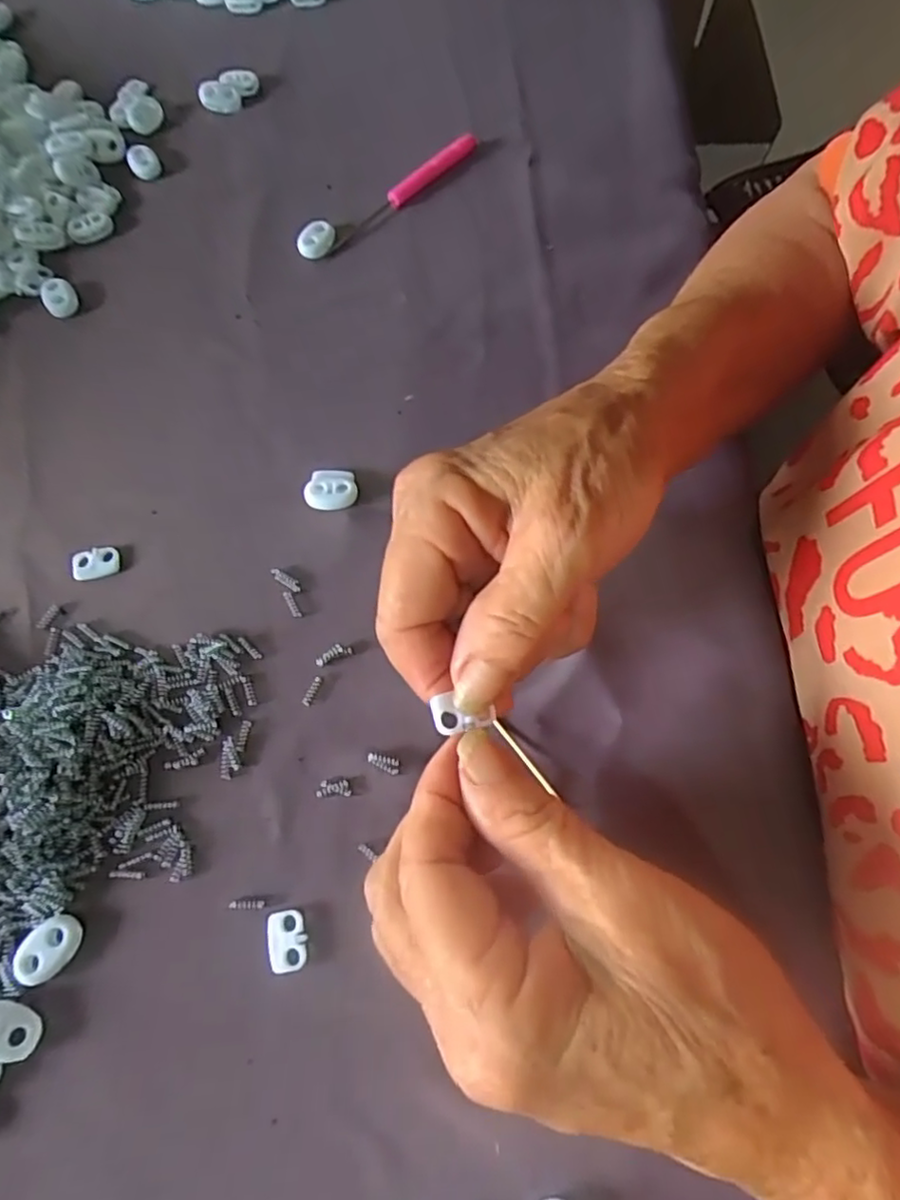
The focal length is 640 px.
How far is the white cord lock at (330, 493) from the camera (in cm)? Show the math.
Edges: (303, 490), (358, 490)
Real span ≈ 2.4 cm
Apparent span = 358 - 303 = 55 px
Distance from the camera = focal length · real span / apparent span = 640 · 2.4 / 55 = 27.9 cm
